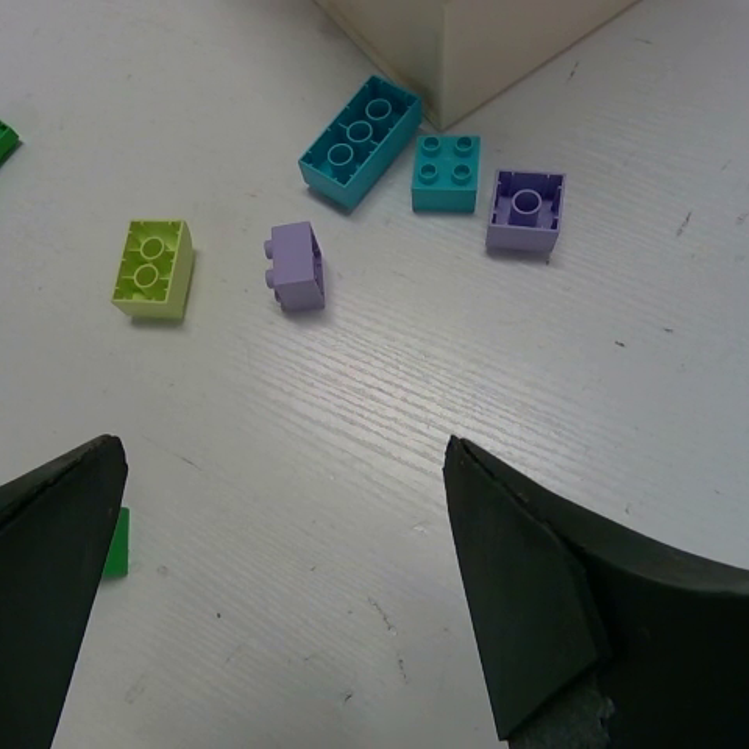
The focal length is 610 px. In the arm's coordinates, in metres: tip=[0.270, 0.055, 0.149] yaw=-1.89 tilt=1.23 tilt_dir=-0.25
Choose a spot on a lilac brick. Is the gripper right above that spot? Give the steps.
Lilac brick: at (294, 276)
Where the gripper would land: (350, 520)
Offset right in the picture ≈ -0.021 m
Offset up in the picture ≈ 0.107 m
Picture right, in the arm's axes = (cos(yaw), sin(yaw)) = (cos(-1.89), sin(-1.89)) = (-0.314, -0.949)
Picture up, in the arm's axes = (-sin(yaw), cos(yaw)) = (0.949, -0.314)
Move = offset right × picture right + offset up × picture up = -0.021 × (-0.314, -0.949) + 0.107 × (0.949, -0.314) = (0.108, -0.014) m
New position = tip + move = (0.270, 0.055) + (0.108, -0.014) = (0.378, 0.041) m
Distance to move = √(0.108² + (-0.014)²) = 0.109 m
Lined up (within 0.02 m)? 0.109 ≥ 0.02, so no
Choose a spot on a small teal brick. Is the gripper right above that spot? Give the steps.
Small teal brick: at (445, 170)
Where the gripper would land: (350, 520)
Offset right in the picture ≈ 0.053 m
Offset up in the picture ≈ 0.166 m
Picture right, in the arm's axes = (cos(yaw), sin(yaw)) = (cos(-1.89), sin(-1.89)) = (-0.314, -0.949)
Picture up, in the arm's axes = (-sin(yaw), cos(yaw)) = (0.949, -0.314)
Move = offset right × picture right + offset up × picture up = 0.053 × (-0.314, -0.949) + 0.166 × (0.949, -0.314) = (0.141, -0.102) m
New position = tip + move = (0.270, 0.055) + (0.141, -0.102) = (0.411, -0.047) m
Distance to move = √(0.141² + (-0.102)²) = 0.174 m
Lined up (within 0.02 m)? 0.174 ≥ 0.02, so no
